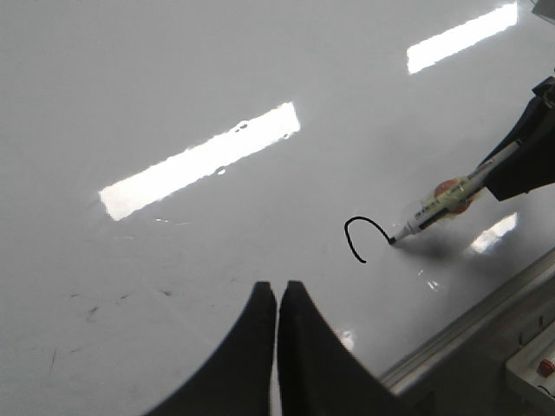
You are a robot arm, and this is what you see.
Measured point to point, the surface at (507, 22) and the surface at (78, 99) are 503 mm apart.
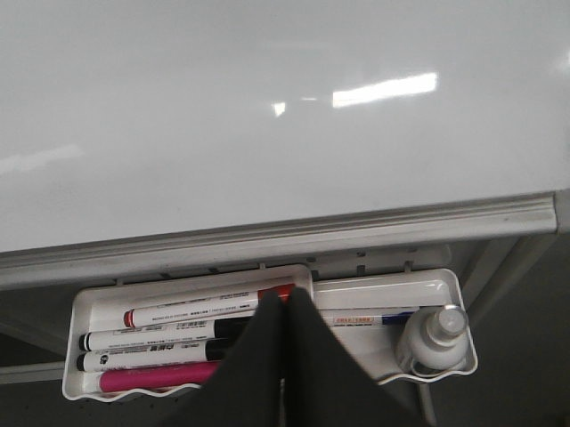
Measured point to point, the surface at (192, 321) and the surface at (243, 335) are 285 mm apart.
